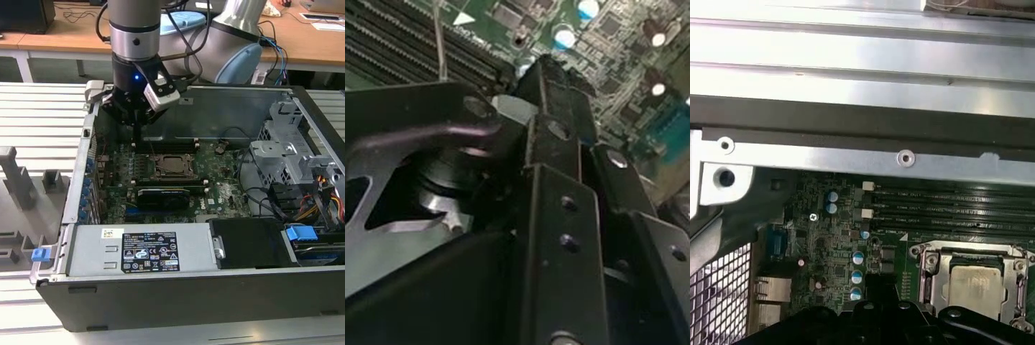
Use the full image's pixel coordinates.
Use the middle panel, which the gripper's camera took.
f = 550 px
[request] Say whether the point at 435,197 is located less than 20 cm from the camera that shot this. Return a boolean.
[reply] true
[request] How far would I have to move to get from the point at 440,51 to the point at 499,239 in a straight line?
[reply] 14 cm
[request] i need the depth for the point at 440,51
[reply] 21 cm
[request] distance from the point at 435,197 to the point at 517,311?
[reply] 4 cm
[request] Say which is nearer to the lens: the point at 517,311 or the point at 439,172.
[reply] the point at 517,311
[request] Looking at this photo, is the point at 499,239 farther from the camera than the point at 551,143? Return a boolean.
[reply] false
[request] Quick one: depth of the point at 414,136?
[reply] 9 cm
